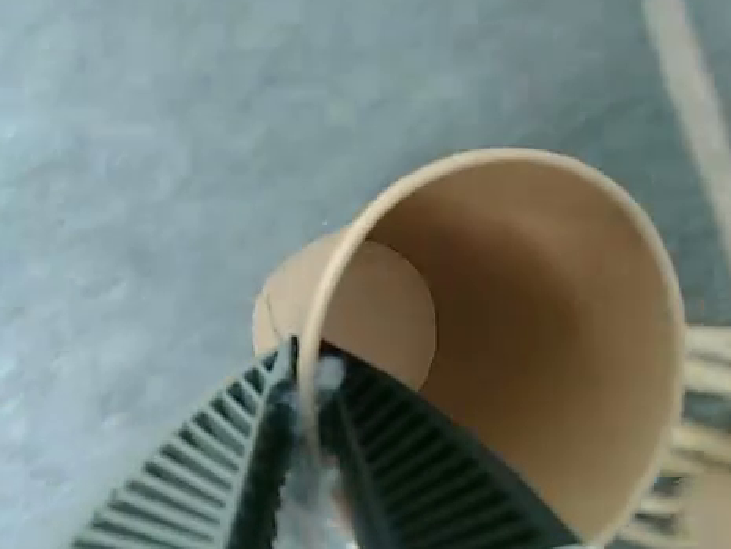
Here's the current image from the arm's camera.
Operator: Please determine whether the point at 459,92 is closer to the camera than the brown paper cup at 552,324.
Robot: No
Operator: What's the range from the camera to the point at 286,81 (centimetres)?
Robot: 26.6 cm
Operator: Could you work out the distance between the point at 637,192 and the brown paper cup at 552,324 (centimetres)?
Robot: 11.8 cm
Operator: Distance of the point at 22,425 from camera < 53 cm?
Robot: Yes
